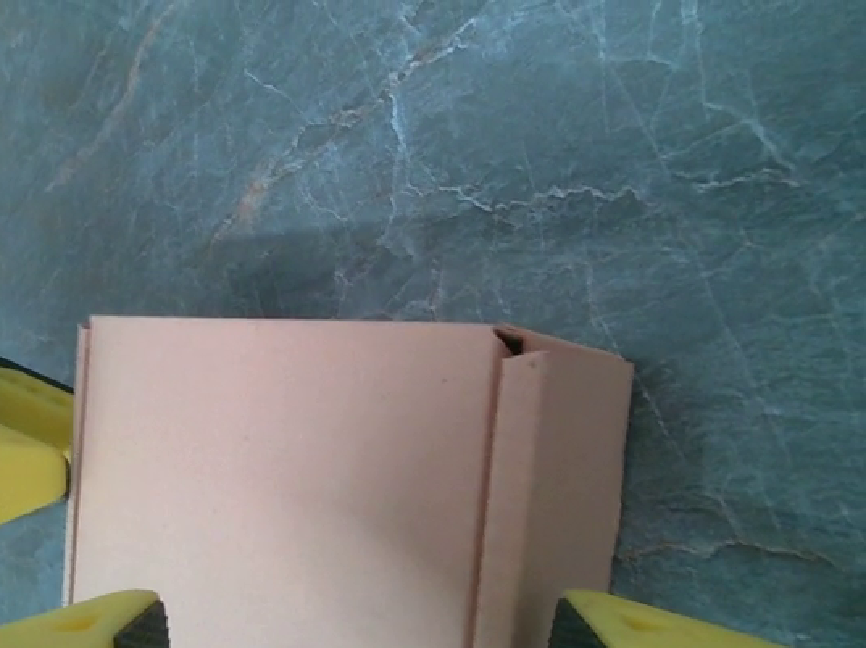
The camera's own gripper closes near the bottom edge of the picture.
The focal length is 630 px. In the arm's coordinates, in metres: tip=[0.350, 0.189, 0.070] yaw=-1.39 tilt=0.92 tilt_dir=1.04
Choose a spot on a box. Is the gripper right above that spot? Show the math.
Box: pixel (358, 508)
Where the gripper would land: (424, 600)
Offset right in the image ≈ -0.015 m
Offset up in the image ≈ 0.014 m
Image right, in the arm's axes = (cos(yaw), sin(yaw)) = (cos(-1.39), sin(-1.39)) = (0.180, -0.984)
Image up, in the arm's axes = (-sin(yaw), cos(yaw)) = (0.984, 0.180)
Move = offset right * image right + offset up * image up = -0.015 * (0.180, -0.984) + 0.014 * (0.984, 0.180) = (0.011, 0.017) m
Target = tip + move = (0.350, 0.189) + (0.011, 0.017) = (0.361, 0.206) m
Distance to move = sqrt(0.011^2 + 0.017^2) = 0.02025 m
Lined up (within 0.02 m)? 0.02025 >= 0.02, so no
